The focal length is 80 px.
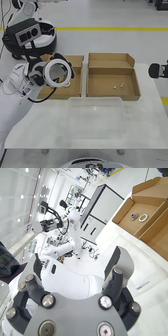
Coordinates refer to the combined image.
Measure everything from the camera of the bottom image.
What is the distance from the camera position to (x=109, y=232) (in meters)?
0.773

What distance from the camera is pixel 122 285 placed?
69 millimetres

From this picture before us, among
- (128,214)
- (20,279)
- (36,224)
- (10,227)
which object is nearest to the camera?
(20,279)

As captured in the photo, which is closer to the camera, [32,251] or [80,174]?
[80,174]

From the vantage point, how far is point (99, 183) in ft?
12.102

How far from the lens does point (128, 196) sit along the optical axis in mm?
711

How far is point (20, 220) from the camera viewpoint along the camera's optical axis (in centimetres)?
376.9

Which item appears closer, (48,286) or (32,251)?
(48,286)

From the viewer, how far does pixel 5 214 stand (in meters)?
2.813

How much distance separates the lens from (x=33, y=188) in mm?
3733

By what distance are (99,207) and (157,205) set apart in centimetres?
65.2

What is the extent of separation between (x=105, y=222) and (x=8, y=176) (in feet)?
13.208

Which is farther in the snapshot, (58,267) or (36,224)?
(58,267)

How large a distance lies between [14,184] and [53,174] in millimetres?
2246

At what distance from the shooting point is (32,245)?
5010 millimetres

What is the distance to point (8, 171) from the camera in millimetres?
2094

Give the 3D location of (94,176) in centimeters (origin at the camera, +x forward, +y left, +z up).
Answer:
(373.8, -55.5, 396.4)

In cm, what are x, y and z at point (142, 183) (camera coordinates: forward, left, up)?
(52.6, -43.4, 50.4)

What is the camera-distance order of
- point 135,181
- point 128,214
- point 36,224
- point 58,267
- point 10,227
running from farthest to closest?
point 10,227 > point 135,181 > point 128,214 > point 58,267 > point 36,224

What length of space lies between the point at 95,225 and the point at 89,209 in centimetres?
23.0

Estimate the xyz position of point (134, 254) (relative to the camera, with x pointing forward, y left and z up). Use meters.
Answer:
(0.461, -0.293, -0.016)

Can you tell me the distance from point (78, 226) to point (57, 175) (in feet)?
17.857

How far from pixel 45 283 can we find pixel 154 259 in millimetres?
536
